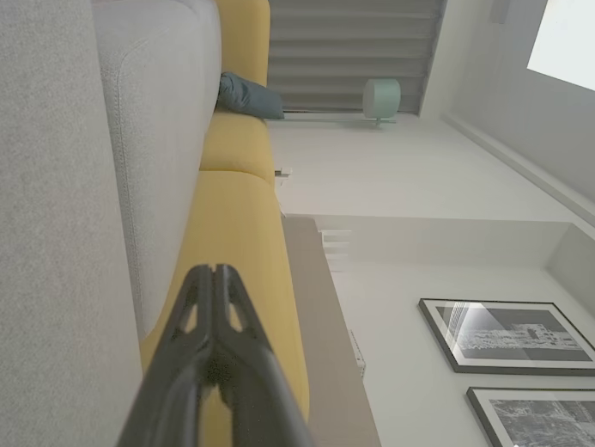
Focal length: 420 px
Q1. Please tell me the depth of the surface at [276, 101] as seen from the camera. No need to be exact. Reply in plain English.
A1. Looks like 8 ft.

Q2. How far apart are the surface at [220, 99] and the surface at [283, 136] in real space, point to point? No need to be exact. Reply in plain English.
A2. ~3 ft

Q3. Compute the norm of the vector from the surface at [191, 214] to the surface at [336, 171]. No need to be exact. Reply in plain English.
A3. Around 5 ft.

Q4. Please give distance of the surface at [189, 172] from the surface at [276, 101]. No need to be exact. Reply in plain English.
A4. Around 5 ft.

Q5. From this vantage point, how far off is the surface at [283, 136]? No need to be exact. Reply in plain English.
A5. The camera is 11 ft from the surface at [283, 136].

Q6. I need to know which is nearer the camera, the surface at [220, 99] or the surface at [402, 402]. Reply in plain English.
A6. Closer: the surface at [402, 402]

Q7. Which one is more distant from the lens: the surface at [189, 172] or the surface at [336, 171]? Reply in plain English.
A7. The surface at [336, 171] lies farther out.

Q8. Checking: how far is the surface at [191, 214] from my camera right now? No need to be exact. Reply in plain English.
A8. That's 4 ft.

